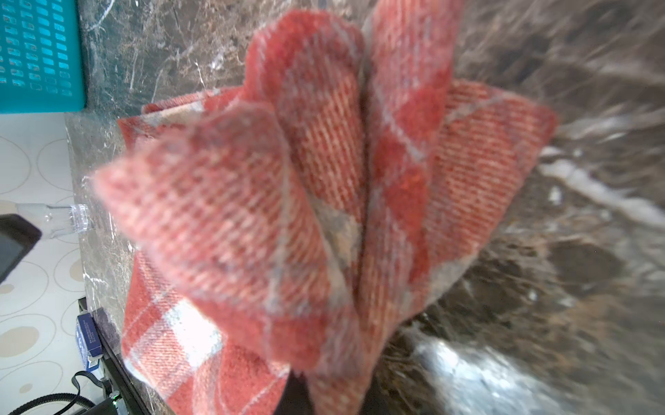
Could you estimate how far pixel (160, 54) is from the camera? (Unit: metres)
Answer:
0.205
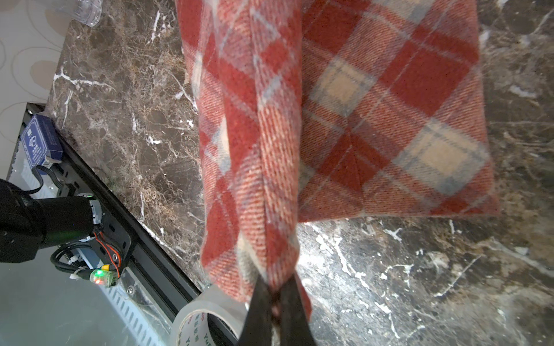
Could you estimate how far pixel (165, 331) is from the camera? (Unit: metres)
Answer:
0.256
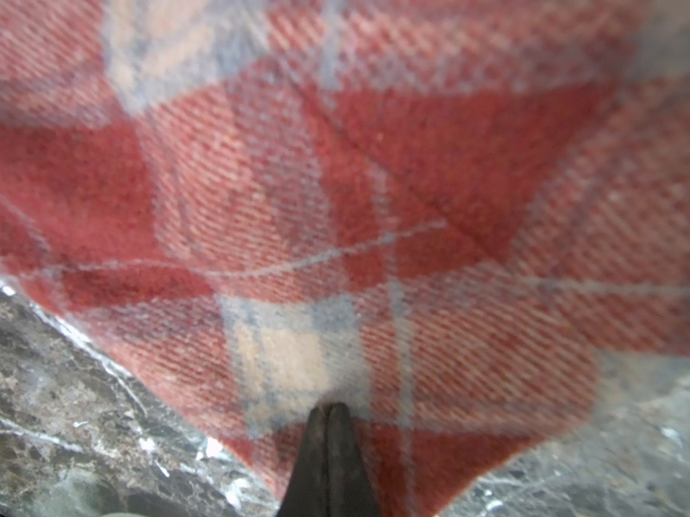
Could you estimate how far pixel (654, 399) is from the camera? (Unit: metres)
Answer:
0.083
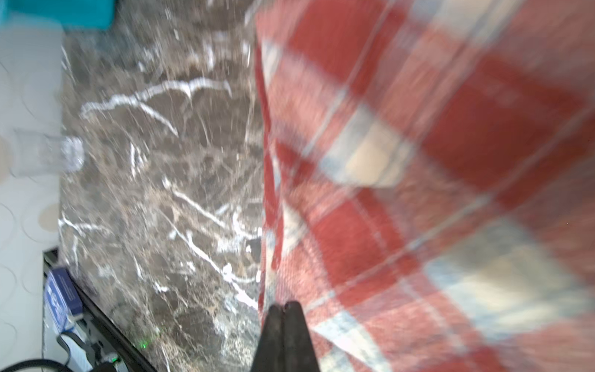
Could you estimate how far pixel (530, 157) is from the camera? (Unit: metres)
Answer:
0.112
